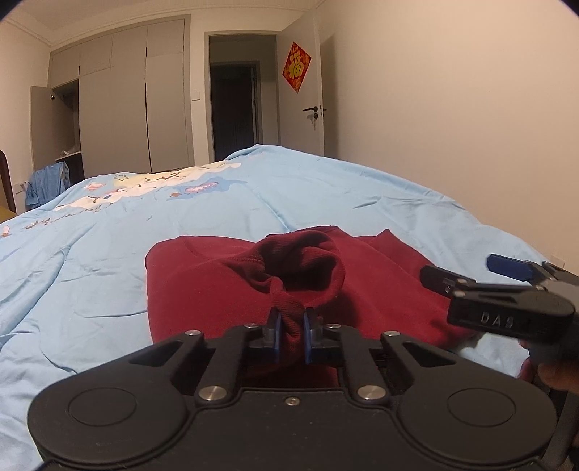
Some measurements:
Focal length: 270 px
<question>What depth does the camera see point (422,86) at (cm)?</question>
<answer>142.3 centimeters</answer>
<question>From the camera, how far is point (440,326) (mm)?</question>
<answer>181 millimeters</answer>
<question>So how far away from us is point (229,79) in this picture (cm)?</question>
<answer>378.5 centimeters</answer>
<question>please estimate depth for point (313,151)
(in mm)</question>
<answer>2355 millimeters</answer>
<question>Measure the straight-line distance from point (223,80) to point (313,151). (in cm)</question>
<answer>269.9 centimeters</answer>
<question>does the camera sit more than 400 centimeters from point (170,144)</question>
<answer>No</answer>
